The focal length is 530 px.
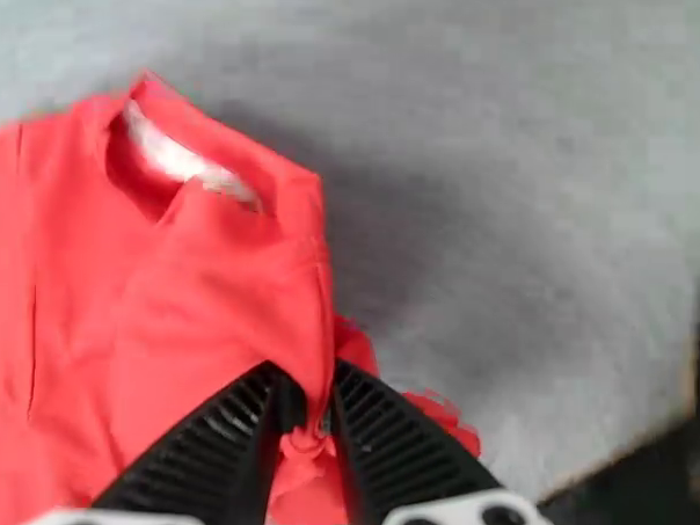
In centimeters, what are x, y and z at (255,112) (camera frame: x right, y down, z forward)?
(-4.3, -6.8, 23.9)

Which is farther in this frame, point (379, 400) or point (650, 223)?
point (650, 223)

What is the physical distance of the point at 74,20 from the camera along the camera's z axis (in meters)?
0.233

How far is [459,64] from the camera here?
232mm

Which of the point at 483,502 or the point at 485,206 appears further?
the point at 485,206

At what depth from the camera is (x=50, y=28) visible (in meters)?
0.234

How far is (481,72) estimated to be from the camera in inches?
9.14

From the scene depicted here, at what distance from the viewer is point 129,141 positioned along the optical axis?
0.670ft

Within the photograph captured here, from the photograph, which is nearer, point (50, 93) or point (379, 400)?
point (379, 400)

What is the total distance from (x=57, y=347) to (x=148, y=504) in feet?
0.534

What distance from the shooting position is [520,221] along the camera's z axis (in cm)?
24.4

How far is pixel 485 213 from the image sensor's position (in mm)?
244

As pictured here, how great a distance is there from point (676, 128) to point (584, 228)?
57 mm

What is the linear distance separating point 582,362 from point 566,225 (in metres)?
0.067

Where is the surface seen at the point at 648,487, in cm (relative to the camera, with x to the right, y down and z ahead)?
(14.9, 11.2, 26.6)

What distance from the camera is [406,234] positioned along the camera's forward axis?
24.7 centimetres

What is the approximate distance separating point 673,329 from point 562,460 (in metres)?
0.082
